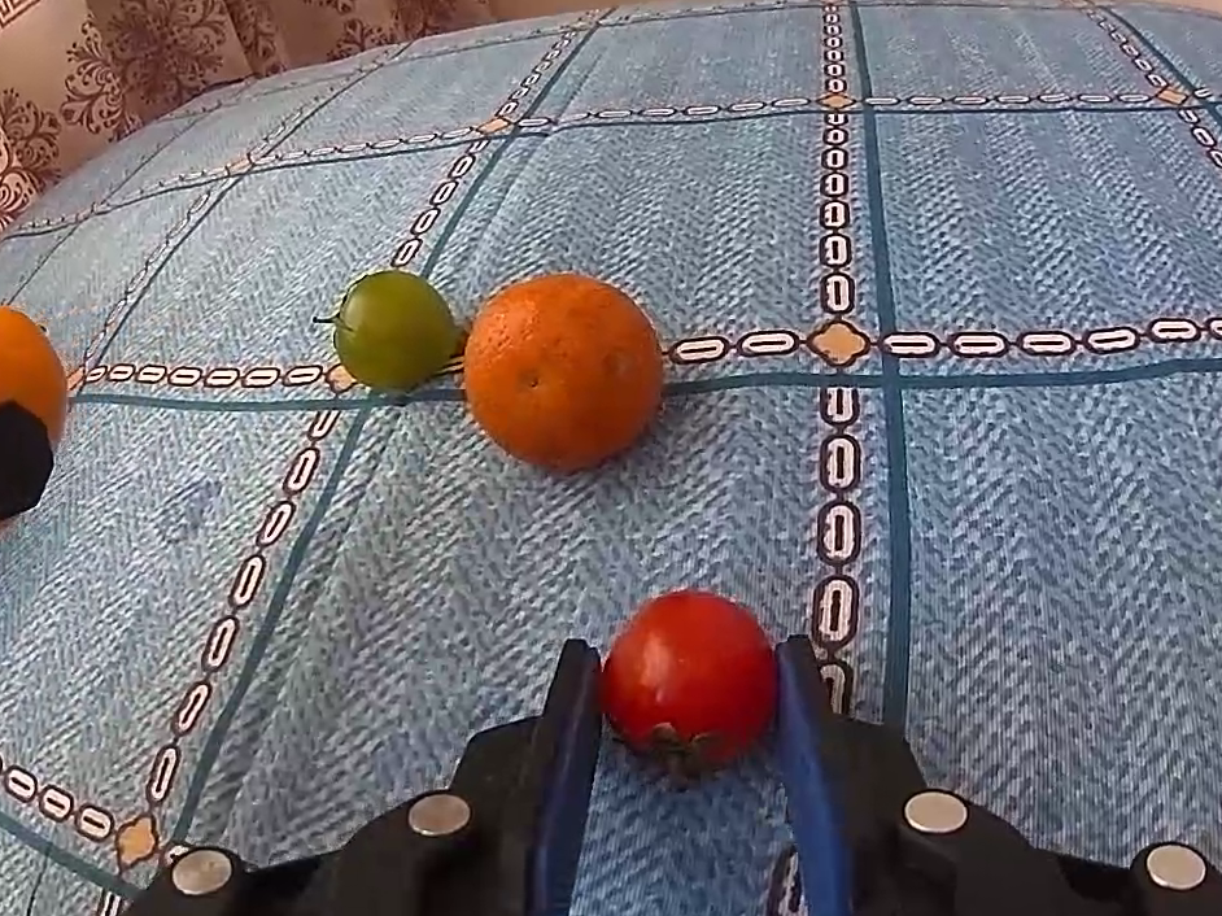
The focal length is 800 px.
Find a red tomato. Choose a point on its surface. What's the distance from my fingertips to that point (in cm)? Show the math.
Where the fingertips would meet: pixel (692, 680), depth: about 12.9 cm
Red tomato: pixel (690, 683), depth: about 10.9 cm
Ahead = object depth - fingertip depth = 10.9 - 12.9 = -2.0 cm
Right of the fingertips: about 0.0 cm
Down from the fingertips: about -0.5 cm
Distance = sqrt(ahead^2 + right^2 + down^2) = sqrt((-2.0)^2 + 0.0^2 + (-0.5)^2) = 2.1 cm
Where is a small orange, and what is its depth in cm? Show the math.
Position in the image: (561, 356)
Opposite edges: (463, 373), (663, 373)
Apparent span = 663 - 463 = 200 px
Physical span: about 3.9 cm
Depth = focal length * physical span / apparent span = 800 * 3.9 / 200 = 15.6 cm
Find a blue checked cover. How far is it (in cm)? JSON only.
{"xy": [1181, 431], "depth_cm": 14.1}
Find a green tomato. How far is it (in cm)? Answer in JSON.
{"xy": [395, 331], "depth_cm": 17.8}
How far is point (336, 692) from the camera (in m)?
0.139
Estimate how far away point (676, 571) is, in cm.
14.5
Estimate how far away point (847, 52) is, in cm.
28.9
